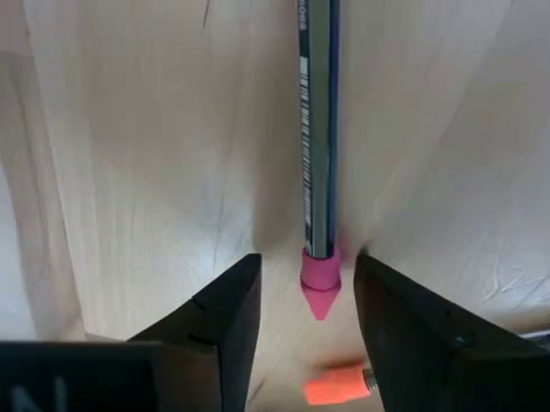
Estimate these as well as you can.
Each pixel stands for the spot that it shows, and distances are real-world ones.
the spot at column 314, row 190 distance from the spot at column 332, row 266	1 inch.
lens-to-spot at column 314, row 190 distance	4 inches.
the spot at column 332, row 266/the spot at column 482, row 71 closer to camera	The spot at column 482, row 71.
